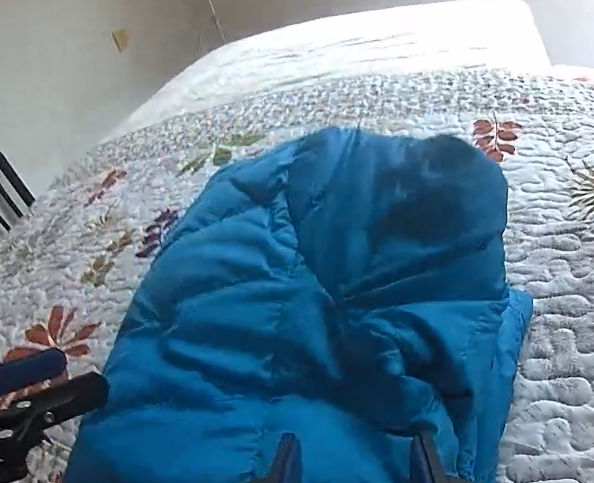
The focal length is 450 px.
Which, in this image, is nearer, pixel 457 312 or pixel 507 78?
pixel 457 312

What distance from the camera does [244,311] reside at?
0.691 feet

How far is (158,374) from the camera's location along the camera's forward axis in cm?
20.1

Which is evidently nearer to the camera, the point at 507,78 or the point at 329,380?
the point at 329,380

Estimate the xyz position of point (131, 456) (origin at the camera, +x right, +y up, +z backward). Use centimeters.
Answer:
(-7.6, -9.0, -17.2)

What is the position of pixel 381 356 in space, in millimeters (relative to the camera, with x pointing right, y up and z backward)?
(33, -45, -171)

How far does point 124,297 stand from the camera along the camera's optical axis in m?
0.438

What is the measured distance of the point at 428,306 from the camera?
188 mm

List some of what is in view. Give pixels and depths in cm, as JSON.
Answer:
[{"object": "jacket", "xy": [312, 307], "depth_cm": 20.1}]

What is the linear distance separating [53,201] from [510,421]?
88.6cm

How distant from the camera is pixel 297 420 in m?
0.169

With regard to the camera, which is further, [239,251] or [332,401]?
[239,251]

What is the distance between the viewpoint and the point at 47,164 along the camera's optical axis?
4.802ft

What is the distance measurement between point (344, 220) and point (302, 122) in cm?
42.6

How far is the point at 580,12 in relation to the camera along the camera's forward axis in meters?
1.475

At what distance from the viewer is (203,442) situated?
0.552 feet

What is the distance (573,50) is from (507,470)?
203.0 centimetres

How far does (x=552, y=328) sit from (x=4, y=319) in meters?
0.641
